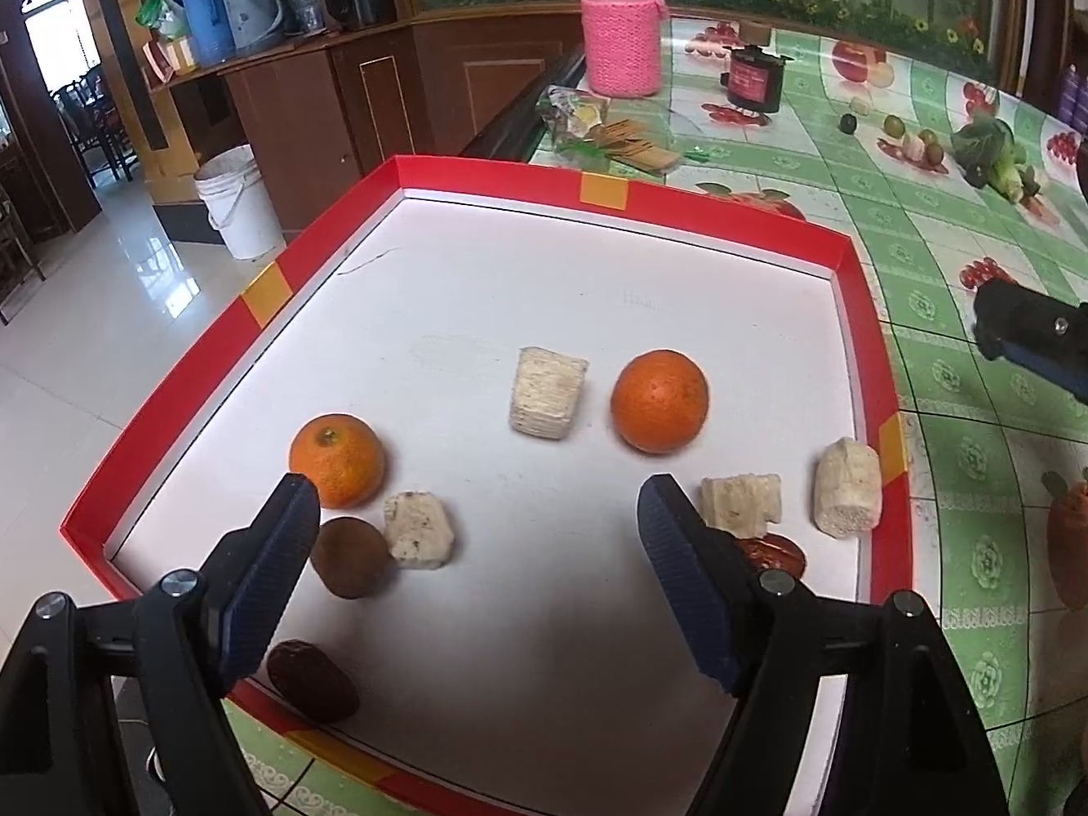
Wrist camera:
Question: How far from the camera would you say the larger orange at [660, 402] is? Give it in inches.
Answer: About 6 in.

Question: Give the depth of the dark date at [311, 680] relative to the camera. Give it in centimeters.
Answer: 10 cm or so.

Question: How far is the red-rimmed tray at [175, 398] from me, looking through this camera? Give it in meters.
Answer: 0.17 m, roughly.

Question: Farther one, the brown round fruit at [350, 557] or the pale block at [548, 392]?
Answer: It's the pale block.

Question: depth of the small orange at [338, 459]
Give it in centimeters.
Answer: Roughly 14 cm.

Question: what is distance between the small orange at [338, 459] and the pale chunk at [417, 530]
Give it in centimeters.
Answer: My estimate is 3 cm.

